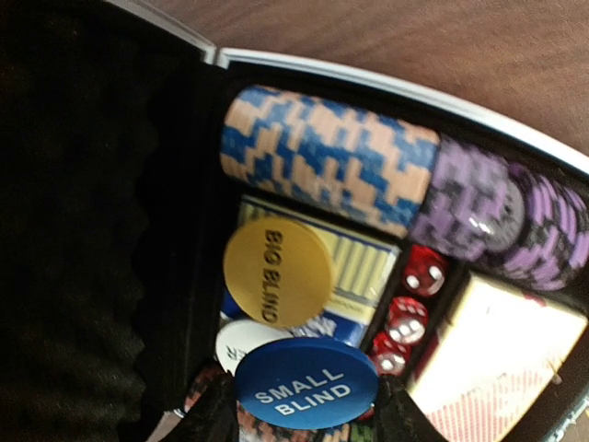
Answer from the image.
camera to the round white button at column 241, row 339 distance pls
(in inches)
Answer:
5.4 in
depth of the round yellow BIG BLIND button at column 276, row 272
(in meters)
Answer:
0.122 m
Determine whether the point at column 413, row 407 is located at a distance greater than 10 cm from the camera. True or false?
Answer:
false
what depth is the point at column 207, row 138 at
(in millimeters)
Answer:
108 mm
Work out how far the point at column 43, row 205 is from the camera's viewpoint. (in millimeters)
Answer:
65 mm
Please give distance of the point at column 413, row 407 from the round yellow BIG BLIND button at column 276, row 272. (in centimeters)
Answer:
7.3 cm
